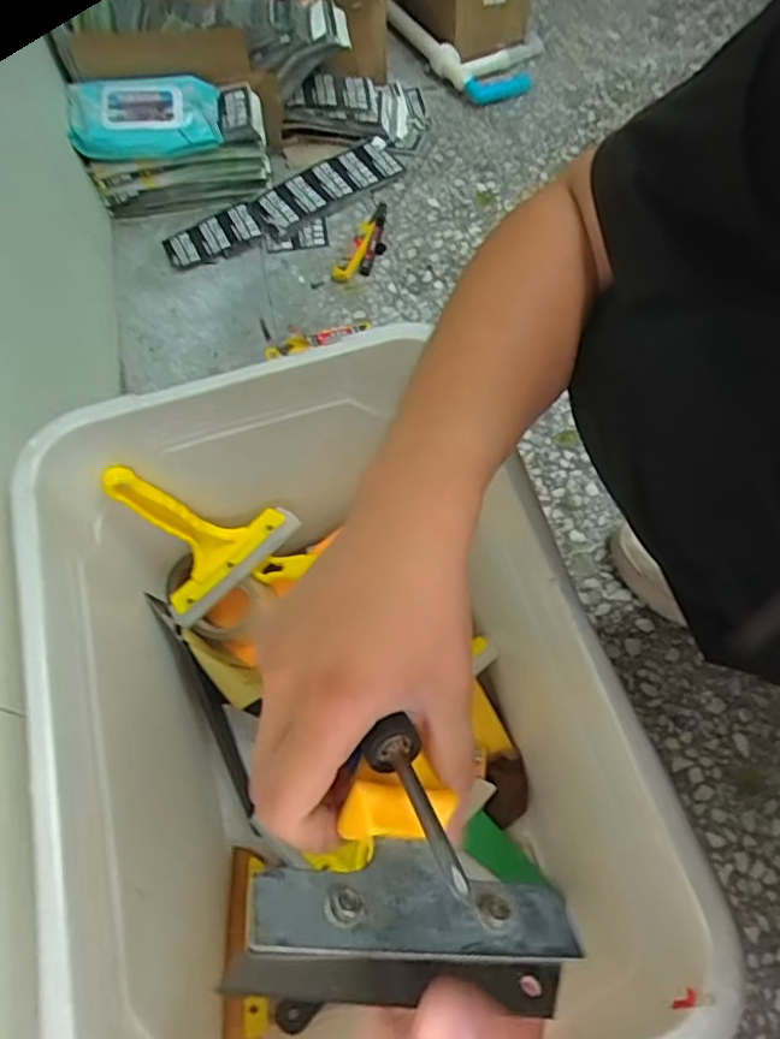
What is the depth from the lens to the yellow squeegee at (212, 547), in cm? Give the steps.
Edges: (108, 467), (224, 596)
Actual size across the view: about 14.5 cm
Apparent size = sqrt((224 - 108)^2 + (596 - 467)^2) = 173 px
Focal length: about 680 px
Depth = focal length * actual size / apparent size = 680 * 14.5 / 173 = 57.0 cm
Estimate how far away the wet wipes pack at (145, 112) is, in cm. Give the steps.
Edges: (68, 123), (219, 114)
Actual size across the view: about 19.7 cm
Apparent size = sqrt((219 - 68)^2 + (123 - 114)^2) = 151 px
Depth = focal length * actual size / apparent size = 680 * 19.7 / 151 = 88.7 cm
